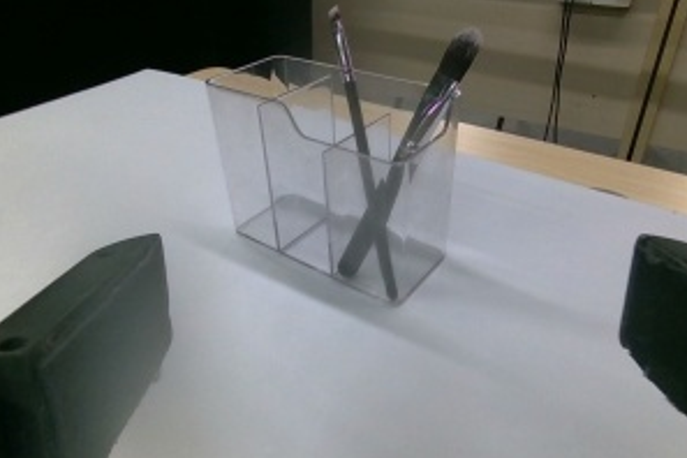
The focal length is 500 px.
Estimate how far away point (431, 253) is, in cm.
27.7
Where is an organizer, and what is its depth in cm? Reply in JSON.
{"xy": [315, 193], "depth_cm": 25.6}
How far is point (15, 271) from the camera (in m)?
0.301
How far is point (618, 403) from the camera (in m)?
0.211
